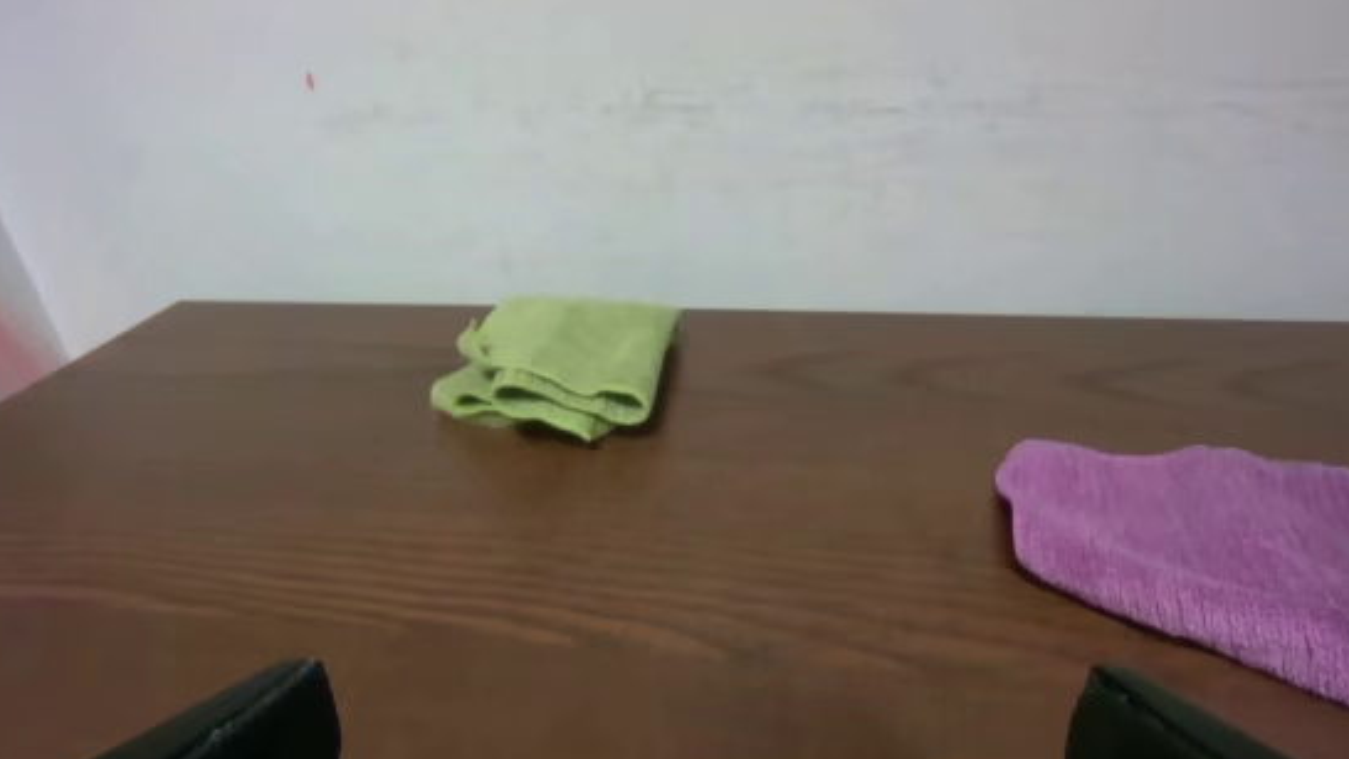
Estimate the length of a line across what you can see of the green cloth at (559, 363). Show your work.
True size ~ 12.4 cm
Endpoints: (461, 349), (659, 378)
Size in the image = sqrt((659 - 461)**2 + (378 - 349)**2) = 200 px
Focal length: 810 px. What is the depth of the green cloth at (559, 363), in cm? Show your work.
Depth = focal length * true size / size in the image = 810 * 12.4 / 200 = 50.2 cm
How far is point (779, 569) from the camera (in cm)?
36.8
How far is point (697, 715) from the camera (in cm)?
30.1
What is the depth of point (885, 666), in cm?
31.6
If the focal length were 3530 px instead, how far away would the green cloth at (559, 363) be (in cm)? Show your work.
Depth = focal length * true size / size in the image = 3530 * 12.4 / 200 = 218.9 cm
